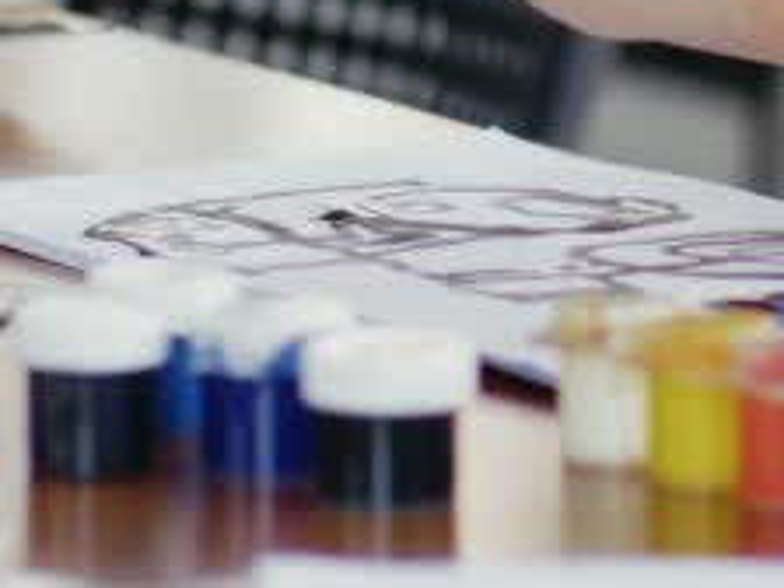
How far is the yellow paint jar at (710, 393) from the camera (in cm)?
133.8
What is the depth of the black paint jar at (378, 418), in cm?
132.8
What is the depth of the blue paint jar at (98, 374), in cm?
135.5
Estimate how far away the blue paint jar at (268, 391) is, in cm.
134.8
